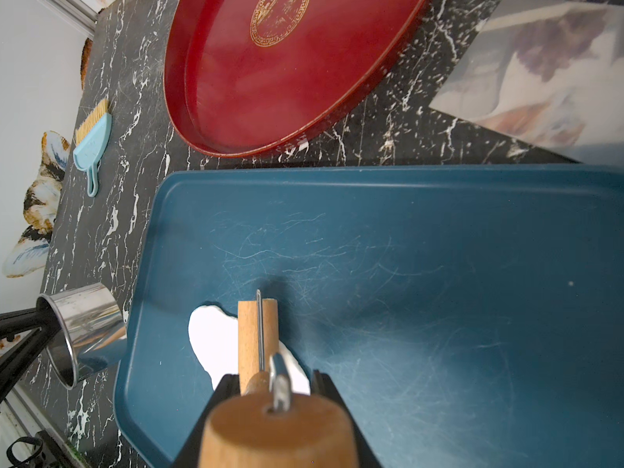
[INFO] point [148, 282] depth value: 27 cm
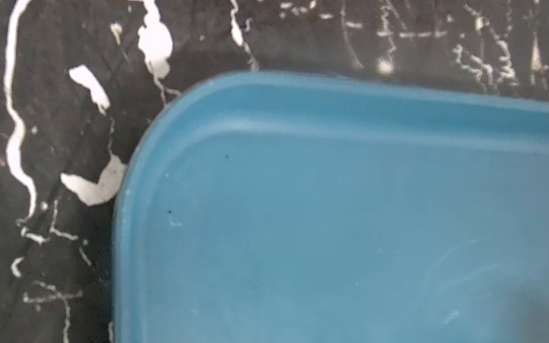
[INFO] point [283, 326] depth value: 11 cm
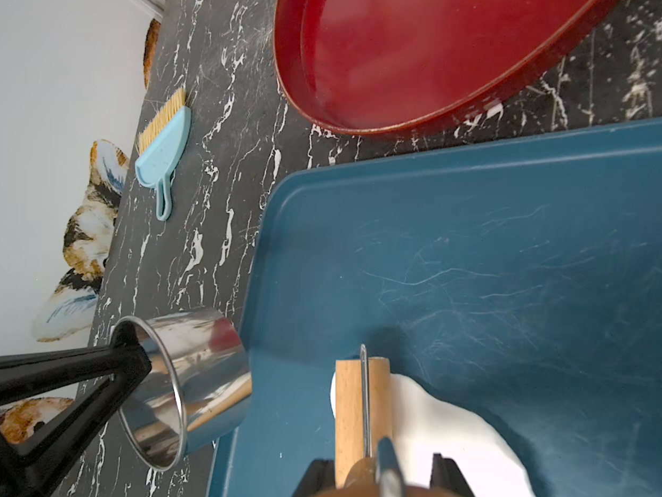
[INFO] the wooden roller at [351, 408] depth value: 16 cm
